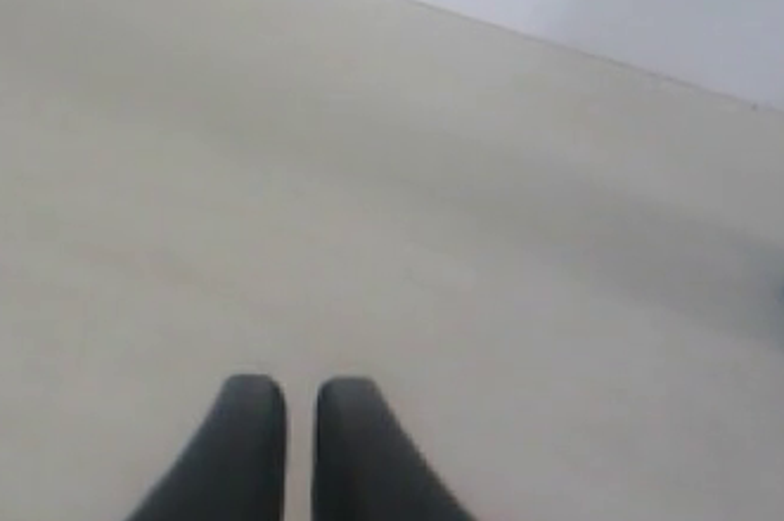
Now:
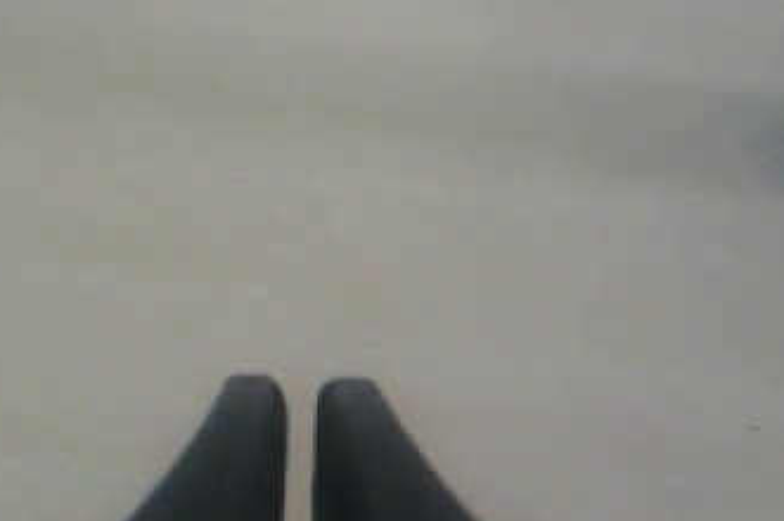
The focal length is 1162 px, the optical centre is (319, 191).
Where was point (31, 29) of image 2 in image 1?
[69, 15]
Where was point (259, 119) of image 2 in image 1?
[276, 156]
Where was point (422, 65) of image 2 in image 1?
[443, 138]
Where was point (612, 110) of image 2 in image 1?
[618, 224]
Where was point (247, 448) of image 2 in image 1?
on the gripper
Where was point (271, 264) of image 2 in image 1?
[264, 304]
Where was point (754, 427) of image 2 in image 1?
out of view
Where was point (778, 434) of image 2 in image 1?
out of view
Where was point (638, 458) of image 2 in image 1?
out of view
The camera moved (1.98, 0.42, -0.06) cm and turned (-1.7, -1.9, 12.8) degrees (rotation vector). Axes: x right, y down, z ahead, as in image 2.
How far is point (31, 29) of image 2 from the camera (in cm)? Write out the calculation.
In image 1: (69, 15)
Lens distortion: small
Without the rotation = (69, 15) rotated by (1.7, 1.9, -12.8) degrees = (71, 37)
Shift in x = 71 - 31 = 40 px
Pixels from centre = 71 - 319 = -248 px
Depth = (focal length * move right - pixels from centre * move ahead) / shift = (1162 * 1.98 - (-248) * (-0.06)) / 40 = (2300.76 - 14.88) / 40 = 2285.88 / 40 = 57.1 cm
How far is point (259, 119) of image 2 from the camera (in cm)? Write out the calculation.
In image 1: (276, 156)
Lens distortion: small
Without the rotation = (276, 156) rotated by (1.7, 1.9, -12.8) degrees = (304, 128)
Shift in x = 304 - 259 = 45 px
Pixels from centre = 304 - 319 = -15 px
Depth = (focal length * move right - pixels from centre * move ahead) / shift = (1162 * 1.98 - (-15) * (-0.06)) / 45 = (2300.76 - 0.9) / 45 = 2299.86 / 45 = 51.1 cm
